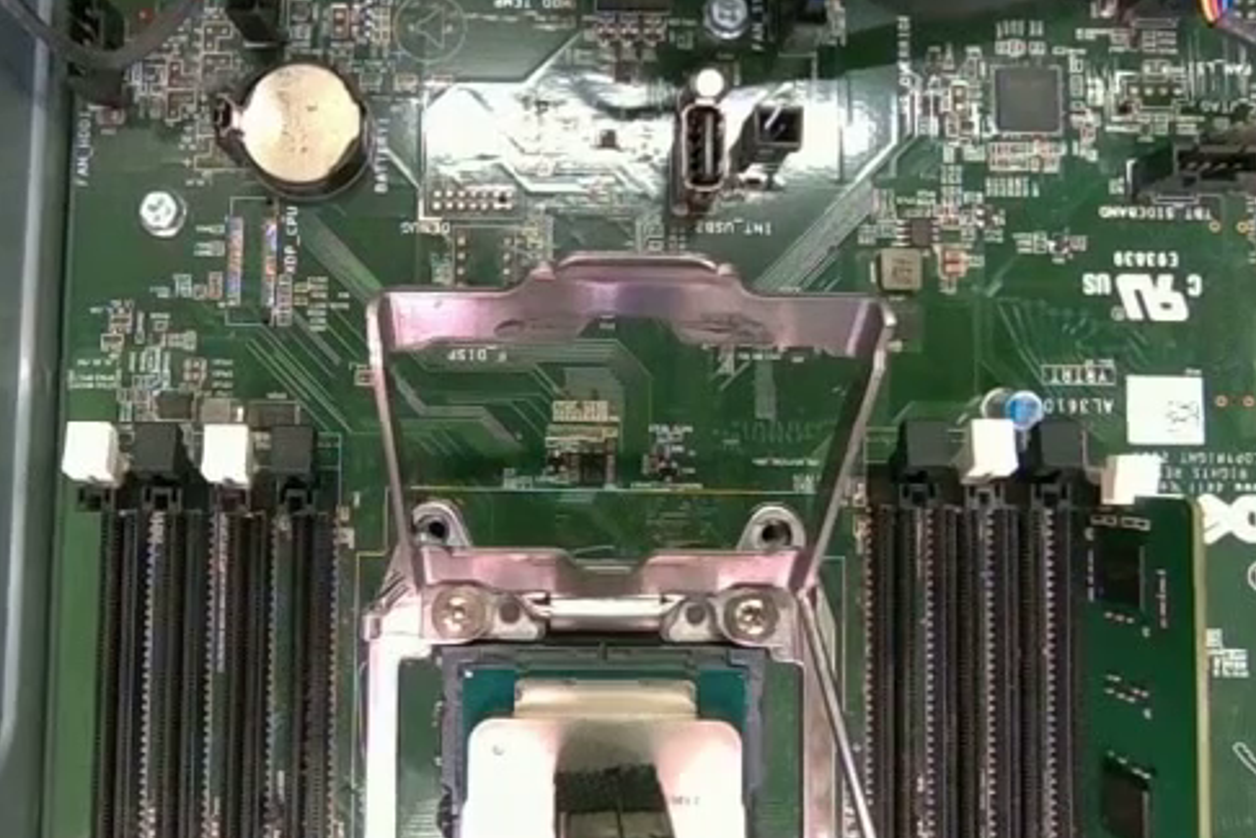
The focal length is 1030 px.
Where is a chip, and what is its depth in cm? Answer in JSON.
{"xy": [1024, 89], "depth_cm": 17.4}
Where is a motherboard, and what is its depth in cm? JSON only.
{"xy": [644, 340], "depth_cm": 17.1}
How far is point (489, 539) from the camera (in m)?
0.168
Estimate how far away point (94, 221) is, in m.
0.172
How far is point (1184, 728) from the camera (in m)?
0.138
